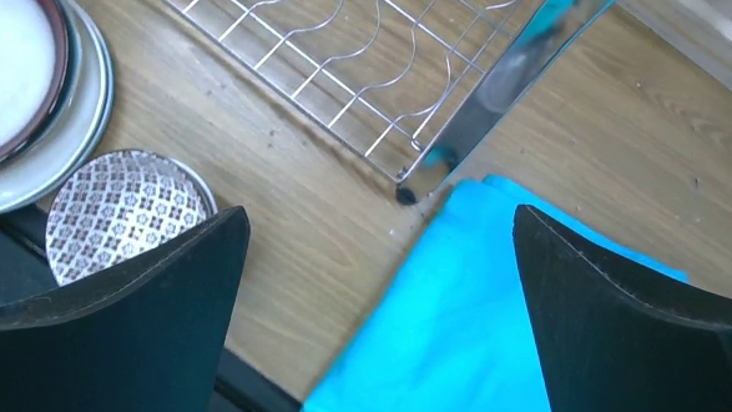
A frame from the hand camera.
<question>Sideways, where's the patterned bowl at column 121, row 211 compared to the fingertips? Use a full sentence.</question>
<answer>The off-center distance of the patterned bowl at column 121, row 211 from the gripper centerline is 0.208m left.</answer>
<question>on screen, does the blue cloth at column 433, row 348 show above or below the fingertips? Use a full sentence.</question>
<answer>In the 2D image, the blue cloth at column 433, row 348 is below the fingertips.</answer>
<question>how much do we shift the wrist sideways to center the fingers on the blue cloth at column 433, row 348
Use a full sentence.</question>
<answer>Laterally, the blue cloth at column 433, row 348 lies away from the gripper tips by 0.033m right.</answer>
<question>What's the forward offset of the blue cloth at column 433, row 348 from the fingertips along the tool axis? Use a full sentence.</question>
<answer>The blue cloth at column 433, row 348 lies ahead of the gripper tips, along the gripper axis, by 0.046m.</answer>
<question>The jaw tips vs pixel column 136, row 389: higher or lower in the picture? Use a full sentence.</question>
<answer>In the picture, the jaw tips appear higher than pixel column 136, row 389.</answer>
